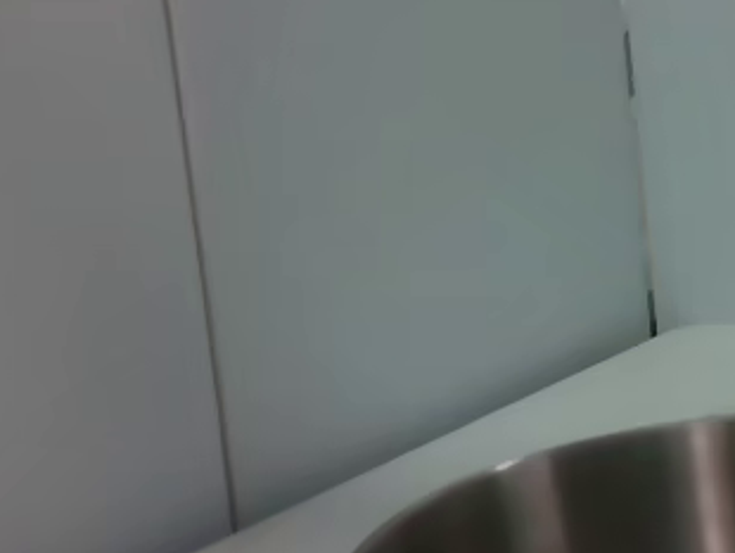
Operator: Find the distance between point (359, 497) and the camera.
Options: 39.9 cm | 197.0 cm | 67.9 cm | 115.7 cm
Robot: 67.9 cm
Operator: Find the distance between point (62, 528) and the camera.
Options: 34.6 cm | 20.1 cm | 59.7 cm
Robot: 59.7 cm
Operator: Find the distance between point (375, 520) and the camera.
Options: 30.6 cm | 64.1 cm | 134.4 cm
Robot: 64.1 cm
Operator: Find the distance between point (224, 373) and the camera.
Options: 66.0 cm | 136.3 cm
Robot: 66.0 cm
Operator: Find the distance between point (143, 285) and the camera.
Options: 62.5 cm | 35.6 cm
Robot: 62.5 cm
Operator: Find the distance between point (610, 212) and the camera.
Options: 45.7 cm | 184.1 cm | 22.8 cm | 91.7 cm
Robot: 91.7 cm
